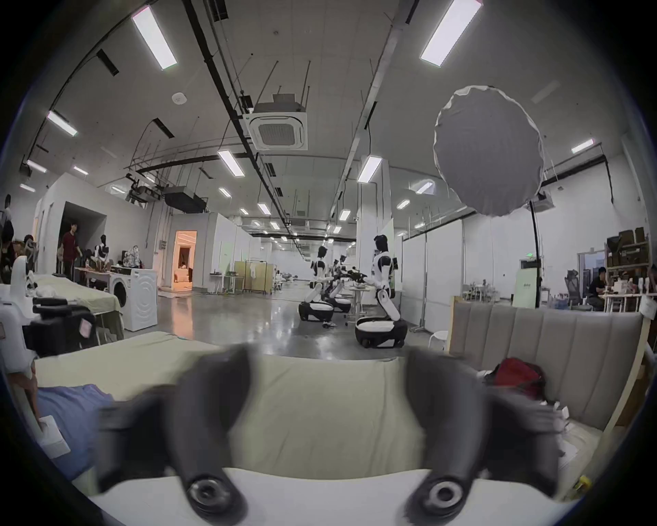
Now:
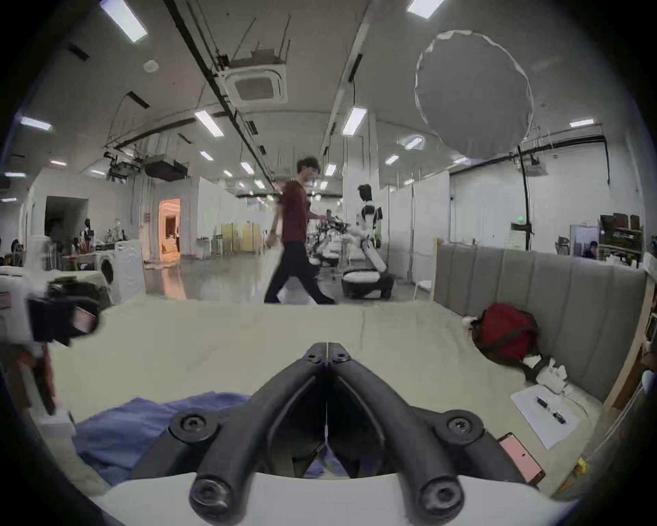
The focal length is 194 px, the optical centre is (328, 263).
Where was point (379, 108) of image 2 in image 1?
[392, 155]
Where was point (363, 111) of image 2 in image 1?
[379, 159]
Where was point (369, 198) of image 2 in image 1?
[385, 249]
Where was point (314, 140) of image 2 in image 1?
[330, 185]
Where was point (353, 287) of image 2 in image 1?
[367, 335]
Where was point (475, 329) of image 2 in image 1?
[489, 382]
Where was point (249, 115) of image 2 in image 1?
[268, 157]
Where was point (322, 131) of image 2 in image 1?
[337, 177]
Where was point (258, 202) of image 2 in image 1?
[271, 242]
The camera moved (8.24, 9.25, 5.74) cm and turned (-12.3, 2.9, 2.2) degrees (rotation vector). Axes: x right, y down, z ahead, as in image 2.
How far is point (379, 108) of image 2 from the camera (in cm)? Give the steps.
In image 1: (392, 155)
Lens distortion: too large to triangulate
Depth ≈ 475.0 cm
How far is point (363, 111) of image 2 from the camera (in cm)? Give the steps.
In image 1: (379, 159)
Lens distortion: too large to triangulate
Depth ≈ 306.4 cm
